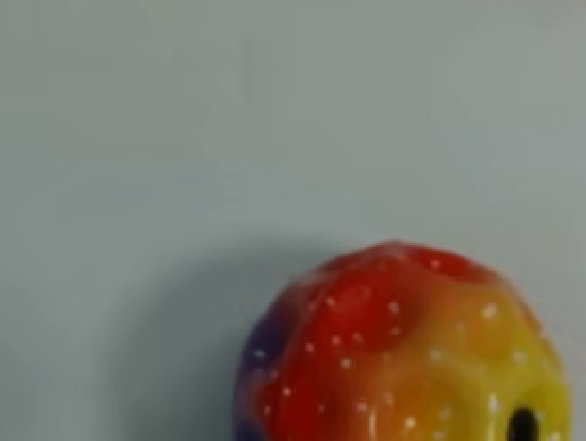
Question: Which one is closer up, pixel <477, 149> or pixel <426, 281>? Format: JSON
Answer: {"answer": "pixel <426, 281>"}

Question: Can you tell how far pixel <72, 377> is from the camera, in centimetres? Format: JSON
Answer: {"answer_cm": 23.5}

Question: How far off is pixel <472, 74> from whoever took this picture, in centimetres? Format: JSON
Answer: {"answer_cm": 26.7}

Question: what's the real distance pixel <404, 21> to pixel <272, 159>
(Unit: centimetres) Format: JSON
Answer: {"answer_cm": 4.6}

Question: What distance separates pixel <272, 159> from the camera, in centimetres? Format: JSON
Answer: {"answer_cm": 25.5}

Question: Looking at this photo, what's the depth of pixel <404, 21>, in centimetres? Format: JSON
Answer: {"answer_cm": 26.6}

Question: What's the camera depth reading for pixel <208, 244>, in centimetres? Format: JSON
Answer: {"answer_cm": 24.7}

